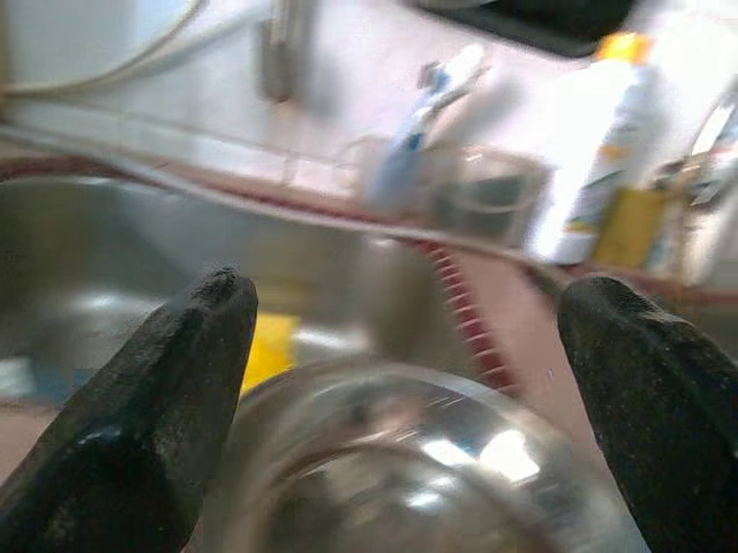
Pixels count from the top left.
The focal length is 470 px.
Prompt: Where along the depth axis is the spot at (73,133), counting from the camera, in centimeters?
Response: Around 52.5 centimeters.

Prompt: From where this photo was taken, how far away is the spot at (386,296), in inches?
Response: 19.3 inches, roughly.

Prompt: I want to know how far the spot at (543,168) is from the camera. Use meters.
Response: Around 0.489 meters.

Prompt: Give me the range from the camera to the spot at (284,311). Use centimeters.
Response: About 51.9 centimeters from the camera.

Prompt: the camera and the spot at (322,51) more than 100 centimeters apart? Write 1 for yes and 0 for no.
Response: 0

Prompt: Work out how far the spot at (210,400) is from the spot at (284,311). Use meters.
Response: About 0.450 meters.

